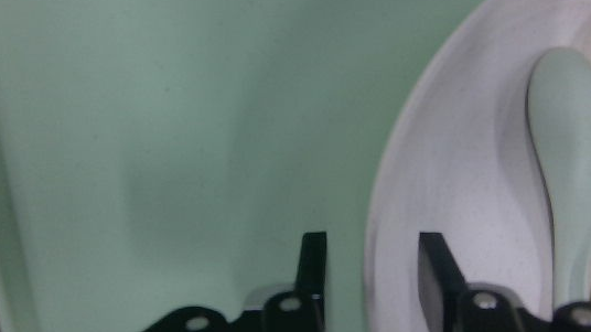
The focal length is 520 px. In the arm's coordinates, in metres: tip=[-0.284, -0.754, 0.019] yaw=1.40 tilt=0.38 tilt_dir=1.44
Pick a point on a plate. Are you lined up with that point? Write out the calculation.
Plate: at (459, 175)
Where the gripper would land: (374, 265)
Error right in the picture ≈ 0.031 m
Error up in the picture ≈ 0.025 m
Picture right, in the arm's axes = (cos(yaw), sin(yaw)) = (cos(1.40), sin(1.40)) = (0.170, 0.985)
Picture up, in the arm's axes = (-sin(yaw), cos(yaw)) = (-0.985, 0.170)
Move = error right × picture right + error up × picture up = 0.031 × (0.170, 0.985) + 0.025 × (-0.985, 0.170) = (-0.019, 0.035) m
Target = tip + move = (-0.284, -0.754) + (-0.019, 0.035) = (-0.303, -0.719) m
Distance to move = √((-0.019)² + 0.035²) = 0.040 m
Lined up (within 0.02 m)? 0.040 ≥ 0.02, so no
